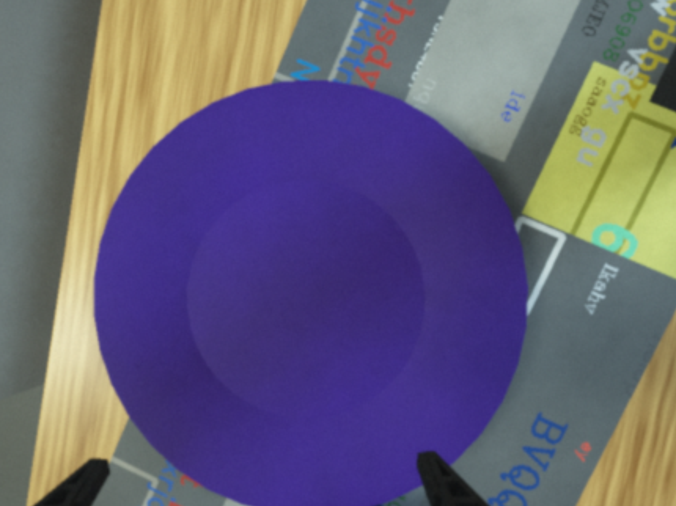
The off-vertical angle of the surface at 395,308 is 90 deg.
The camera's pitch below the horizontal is 87 deg.
